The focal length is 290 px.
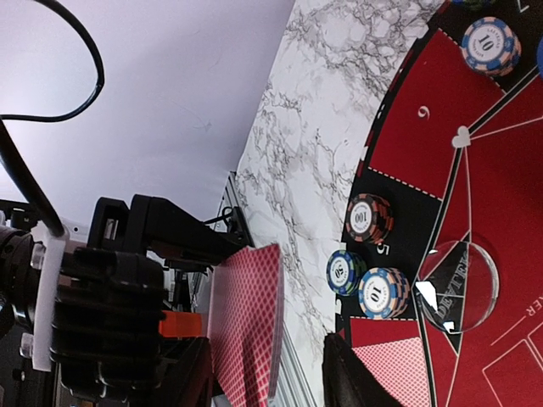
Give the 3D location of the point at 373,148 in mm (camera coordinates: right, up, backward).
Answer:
(100, 48, -254)

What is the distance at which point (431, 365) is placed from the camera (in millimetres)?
161

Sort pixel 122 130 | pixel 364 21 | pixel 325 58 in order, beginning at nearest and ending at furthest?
1. pixel 364 21
2. pixel 325 58
3. pixel 122 130

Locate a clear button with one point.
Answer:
(458, 284)

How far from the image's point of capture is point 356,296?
24.7cm

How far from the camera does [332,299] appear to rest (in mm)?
283

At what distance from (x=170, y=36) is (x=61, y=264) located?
55.1cm

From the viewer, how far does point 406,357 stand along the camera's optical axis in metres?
0.182

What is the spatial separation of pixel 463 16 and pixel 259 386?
269mm

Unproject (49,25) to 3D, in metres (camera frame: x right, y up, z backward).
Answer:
(-0.415, 0.340, -0.387)

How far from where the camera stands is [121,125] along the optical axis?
0.565 meters

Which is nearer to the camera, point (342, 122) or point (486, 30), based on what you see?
point (486, 30)

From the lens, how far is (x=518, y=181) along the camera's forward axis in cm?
12.7

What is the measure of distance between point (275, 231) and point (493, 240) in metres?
0.315

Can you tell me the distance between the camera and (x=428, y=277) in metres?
0.176

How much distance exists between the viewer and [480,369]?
12.6 centimetres

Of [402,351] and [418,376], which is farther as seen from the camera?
[402,351]

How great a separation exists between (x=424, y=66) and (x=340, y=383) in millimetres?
235
